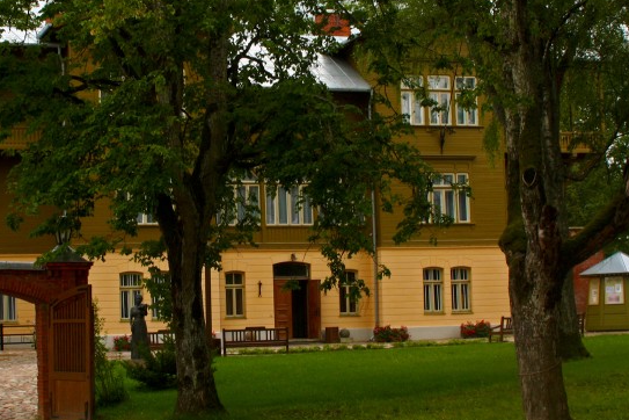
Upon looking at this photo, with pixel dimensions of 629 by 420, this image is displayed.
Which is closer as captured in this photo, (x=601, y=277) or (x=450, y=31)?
(x=450, y=31)

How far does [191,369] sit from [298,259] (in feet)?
77.2

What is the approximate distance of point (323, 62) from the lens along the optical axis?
138 feet

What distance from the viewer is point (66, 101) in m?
17.6

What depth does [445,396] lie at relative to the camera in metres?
19.2

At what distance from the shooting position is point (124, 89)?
53.6 ft

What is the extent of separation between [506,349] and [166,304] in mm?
13091

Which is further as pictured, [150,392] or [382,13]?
[150,392]

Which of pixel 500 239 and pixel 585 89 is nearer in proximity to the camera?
pixel 500 239

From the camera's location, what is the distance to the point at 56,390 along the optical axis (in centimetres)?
2030

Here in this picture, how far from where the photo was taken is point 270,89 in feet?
59.0

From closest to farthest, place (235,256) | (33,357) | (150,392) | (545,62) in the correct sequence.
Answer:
1. (545,62)
2. (150,392)
3. (33,357)
4. (235,256)

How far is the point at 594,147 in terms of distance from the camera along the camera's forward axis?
80.3 ft

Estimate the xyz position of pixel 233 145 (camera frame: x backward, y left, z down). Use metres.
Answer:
(-18.63, 1.28, -1.01)

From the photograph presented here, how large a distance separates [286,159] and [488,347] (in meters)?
16.7

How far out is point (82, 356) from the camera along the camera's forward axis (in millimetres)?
19686

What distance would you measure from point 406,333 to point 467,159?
21.5 feet

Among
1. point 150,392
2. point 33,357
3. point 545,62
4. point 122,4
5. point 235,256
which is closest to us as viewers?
point 122,4

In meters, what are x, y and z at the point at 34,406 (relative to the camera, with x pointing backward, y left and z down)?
(-23.17, 5.49, 3.85)

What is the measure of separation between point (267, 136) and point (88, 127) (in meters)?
3.02

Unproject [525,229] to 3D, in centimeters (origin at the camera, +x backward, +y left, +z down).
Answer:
(-1210, -211, 19)

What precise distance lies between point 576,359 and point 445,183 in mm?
17770

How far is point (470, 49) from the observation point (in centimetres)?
1362
